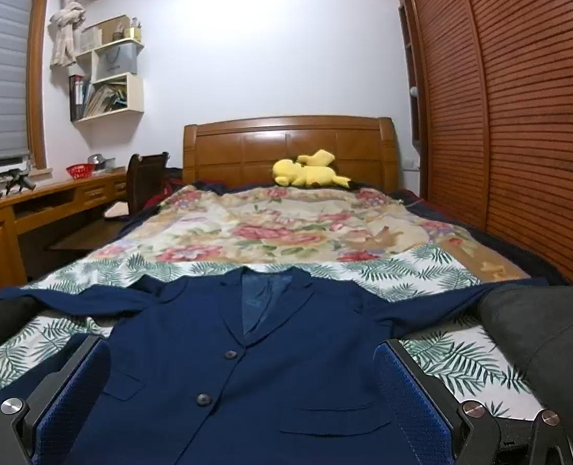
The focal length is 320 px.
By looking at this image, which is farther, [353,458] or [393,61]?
[393,61]

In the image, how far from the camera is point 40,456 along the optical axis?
44 millimetres

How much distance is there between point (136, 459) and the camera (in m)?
0.235

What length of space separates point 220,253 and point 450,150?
1243 millimetres

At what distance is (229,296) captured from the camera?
0.677 meters

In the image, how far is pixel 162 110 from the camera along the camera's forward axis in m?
2.150

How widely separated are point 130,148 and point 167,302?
2047 mm

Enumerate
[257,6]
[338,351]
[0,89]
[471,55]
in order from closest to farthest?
[338,351] → [471,55] → [0,89] → [257,6]

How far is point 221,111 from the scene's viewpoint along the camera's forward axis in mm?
2151

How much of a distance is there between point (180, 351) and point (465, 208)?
1.336 m

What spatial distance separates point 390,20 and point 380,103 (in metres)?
0.692

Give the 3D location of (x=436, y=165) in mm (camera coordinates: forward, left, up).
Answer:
(1632, -855, 380)

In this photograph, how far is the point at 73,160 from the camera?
6.540ft

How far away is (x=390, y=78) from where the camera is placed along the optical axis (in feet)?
6.711

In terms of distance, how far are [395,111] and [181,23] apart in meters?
1.732

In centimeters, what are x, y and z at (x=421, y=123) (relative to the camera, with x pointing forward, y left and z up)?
(169.9, -81.4, 64.5)

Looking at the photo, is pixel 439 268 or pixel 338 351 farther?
pixel 439 268

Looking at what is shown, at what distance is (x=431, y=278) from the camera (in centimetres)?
70.1

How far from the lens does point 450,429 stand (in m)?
0.062

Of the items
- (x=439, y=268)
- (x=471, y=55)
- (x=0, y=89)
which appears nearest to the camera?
(x=439, y=268)

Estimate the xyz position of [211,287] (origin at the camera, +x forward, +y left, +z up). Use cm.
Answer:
(71.5, 17.2, -12.8)

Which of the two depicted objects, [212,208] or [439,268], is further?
[212,208]

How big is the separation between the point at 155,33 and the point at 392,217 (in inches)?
86.17
